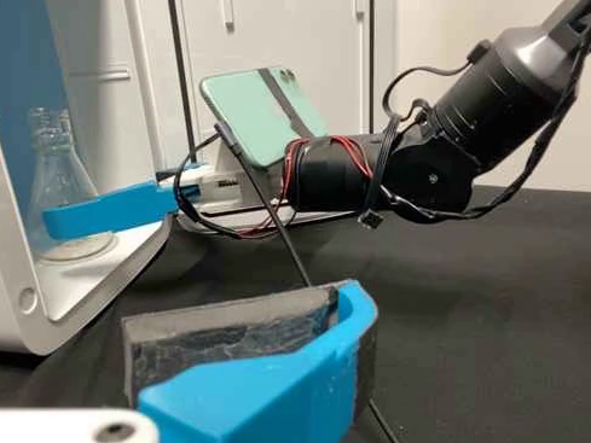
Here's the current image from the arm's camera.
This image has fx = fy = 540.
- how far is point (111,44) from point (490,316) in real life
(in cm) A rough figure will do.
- 43cm.
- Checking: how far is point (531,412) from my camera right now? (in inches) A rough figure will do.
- 13in.
